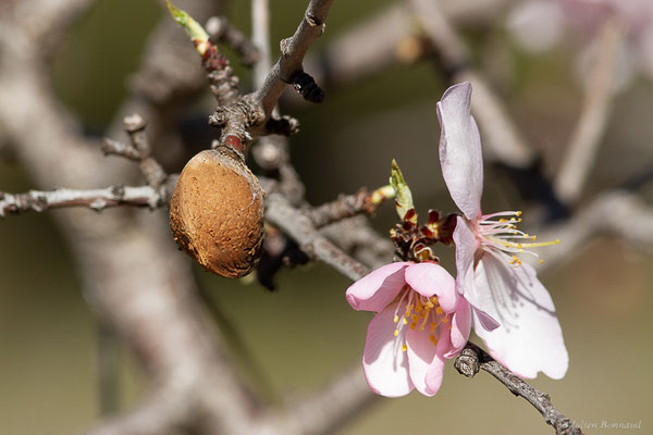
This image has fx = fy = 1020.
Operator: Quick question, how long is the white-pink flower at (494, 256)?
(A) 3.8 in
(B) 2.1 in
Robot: B
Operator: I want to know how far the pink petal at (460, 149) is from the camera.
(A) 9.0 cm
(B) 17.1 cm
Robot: B
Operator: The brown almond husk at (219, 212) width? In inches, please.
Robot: 0.8 in.
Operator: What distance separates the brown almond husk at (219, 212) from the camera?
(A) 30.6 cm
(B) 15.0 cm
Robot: B
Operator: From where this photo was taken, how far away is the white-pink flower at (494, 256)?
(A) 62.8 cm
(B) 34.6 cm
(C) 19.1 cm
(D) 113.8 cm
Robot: C
